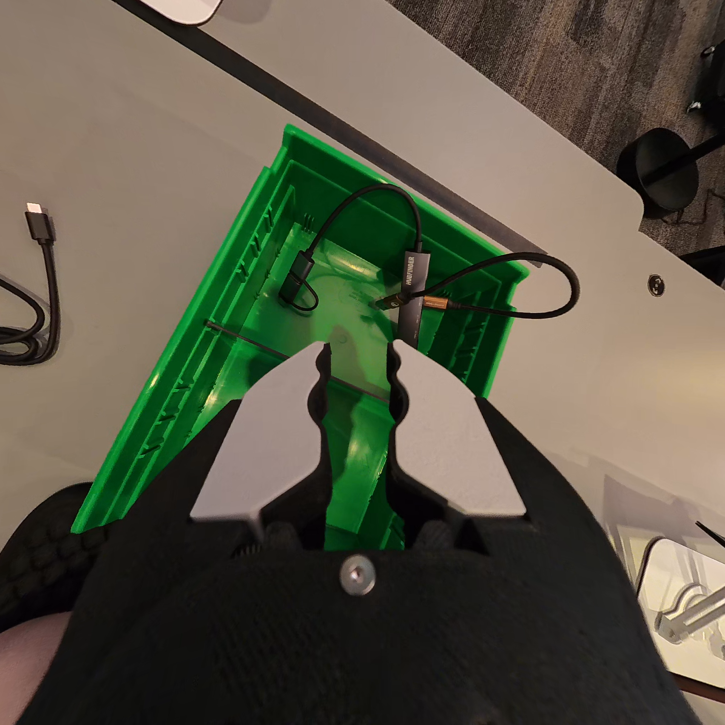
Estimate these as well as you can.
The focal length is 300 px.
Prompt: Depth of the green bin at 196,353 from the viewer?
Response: 8.3 inches

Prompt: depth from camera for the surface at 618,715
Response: 1.5 inches

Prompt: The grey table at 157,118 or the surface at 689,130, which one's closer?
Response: The grey table at 157,118

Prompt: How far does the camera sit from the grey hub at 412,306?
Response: 11.1 inches

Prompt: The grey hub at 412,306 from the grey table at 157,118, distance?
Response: 11.4 inches

